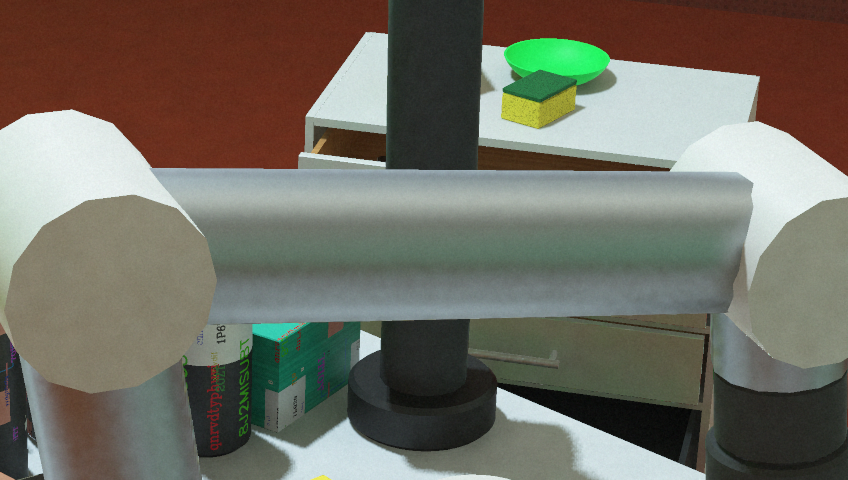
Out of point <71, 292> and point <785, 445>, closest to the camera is point <71, 292>.
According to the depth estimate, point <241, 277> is 1.1 meters from the camera.
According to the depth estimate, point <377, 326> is 3.1 meters from the camera.
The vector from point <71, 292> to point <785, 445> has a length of 0.4 meters.
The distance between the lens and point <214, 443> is 1.8 meters.
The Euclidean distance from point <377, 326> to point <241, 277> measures 2.0 meters.
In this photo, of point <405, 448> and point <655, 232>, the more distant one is point <405, 448>.
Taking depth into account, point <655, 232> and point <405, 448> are 0.6 meters apart.
